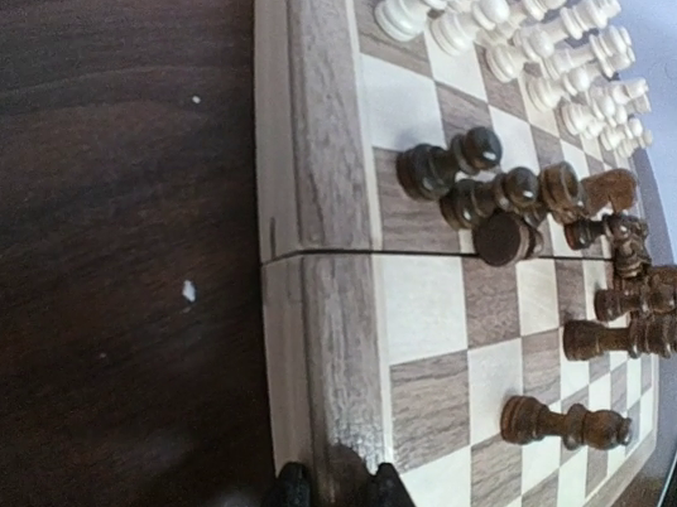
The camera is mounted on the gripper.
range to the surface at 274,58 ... 10.7 centimetres
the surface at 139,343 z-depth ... 9.2 centimetres
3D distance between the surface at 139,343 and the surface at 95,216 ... 3.2 centimetres
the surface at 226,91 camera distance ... 11.6 centimetres
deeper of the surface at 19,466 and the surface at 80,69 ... the surface at 80,69
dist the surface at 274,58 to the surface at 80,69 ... 5.3 centimetres
